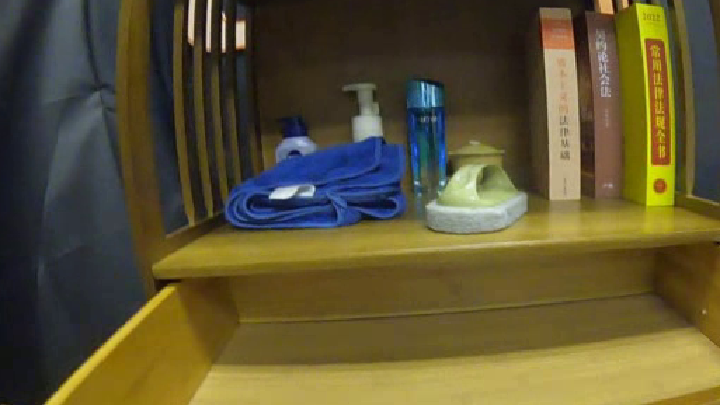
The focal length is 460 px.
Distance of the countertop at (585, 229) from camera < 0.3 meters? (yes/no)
no
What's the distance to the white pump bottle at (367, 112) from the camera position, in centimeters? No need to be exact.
Somewhere near 67 centimeters.
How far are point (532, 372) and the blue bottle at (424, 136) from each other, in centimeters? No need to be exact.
About 41 centimeters apart.
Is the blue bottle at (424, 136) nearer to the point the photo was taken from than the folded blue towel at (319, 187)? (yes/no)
no
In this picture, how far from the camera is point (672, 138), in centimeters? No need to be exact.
It's about 44 centimeters away.
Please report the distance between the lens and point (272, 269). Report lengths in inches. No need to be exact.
I'd say 15 inches.
